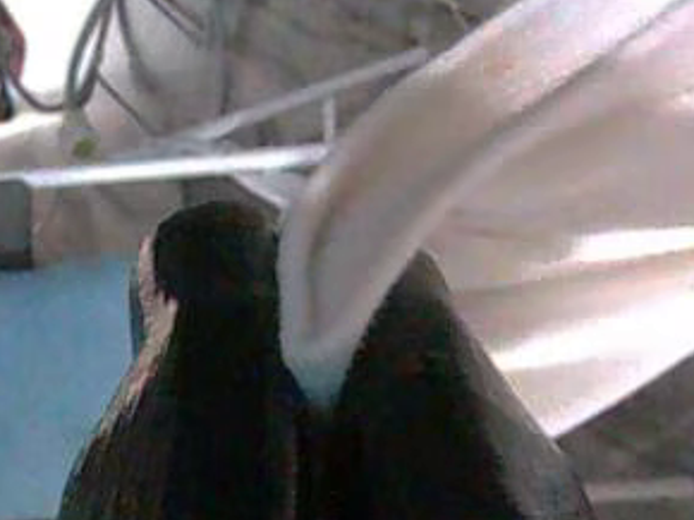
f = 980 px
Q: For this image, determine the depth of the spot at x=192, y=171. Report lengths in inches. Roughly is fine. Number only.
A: 32
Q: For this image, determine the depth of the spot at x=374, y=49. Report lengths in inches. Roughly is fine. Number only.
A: 47
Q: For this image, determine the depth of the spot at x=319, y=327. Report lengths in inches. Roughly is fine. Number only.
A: 3
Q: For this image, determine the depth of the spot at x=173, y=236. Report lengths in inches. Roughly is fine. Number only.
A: 3
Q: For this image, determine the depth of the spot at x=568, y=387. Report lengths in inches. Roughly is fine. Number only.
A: 5
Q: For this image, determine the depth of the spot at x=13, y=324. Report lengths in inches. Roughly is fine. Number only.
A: 31
